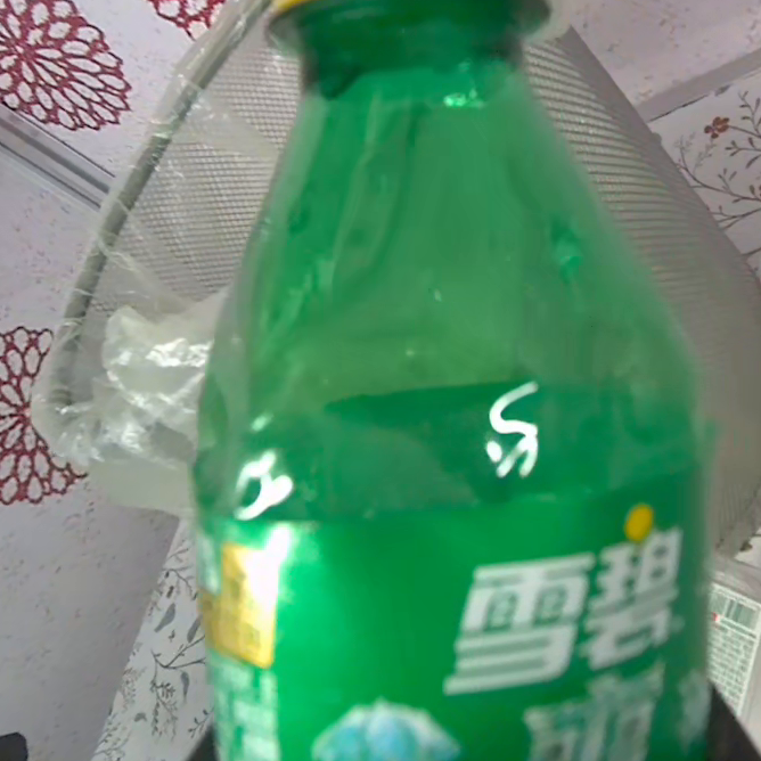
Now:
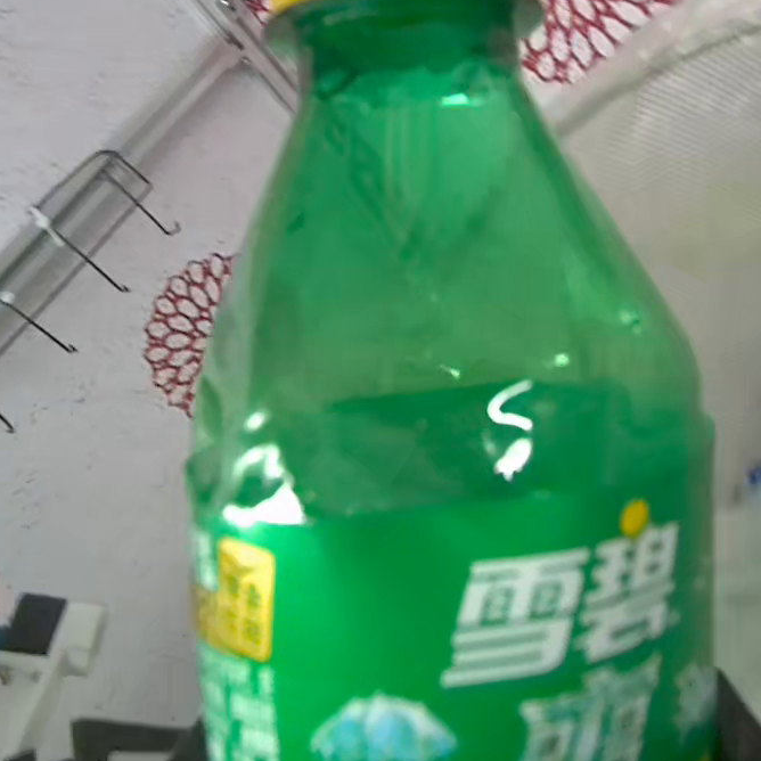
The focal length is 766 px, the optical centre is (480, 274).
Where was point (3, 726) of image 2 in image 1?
out of view
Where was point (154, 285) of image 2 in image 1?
out of view
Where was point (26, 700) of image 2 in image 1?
out of view
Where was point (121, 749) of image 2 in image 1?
out of view
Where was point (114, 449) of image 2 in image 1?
out of view
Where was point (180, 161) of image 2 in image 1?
out of view
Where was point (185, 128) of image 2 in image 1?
out of view
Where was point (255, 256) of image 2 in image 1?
moved
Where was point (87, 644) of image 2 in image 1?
out of view
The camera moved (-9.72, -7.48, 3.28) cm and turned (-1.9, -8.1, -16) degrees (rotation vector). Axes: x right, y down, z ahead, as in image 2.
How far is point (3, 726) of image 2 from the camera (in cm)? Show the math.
Match in image 1: out of view, so can't triangulate
Depth ≈ 37.3 cm
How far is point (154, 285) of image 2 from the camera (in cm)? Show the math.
Match in image 1: out of view, so can't triangulate
Depth ≈ 76.6 cm
